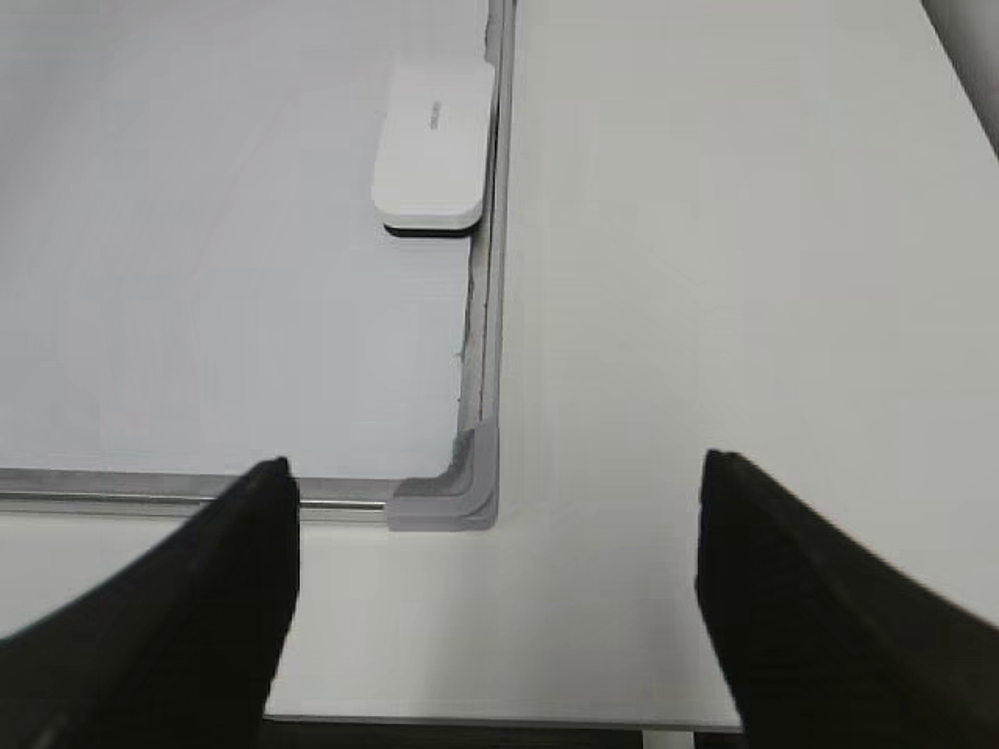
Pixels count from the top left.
Operator: can u tell if the blackboard at pixel (444, 496) is left or right of gripper
Robot: Left
Operator: can u tell if the eraser at pixel (436, 144) is left or right of gripper
Robot: Left
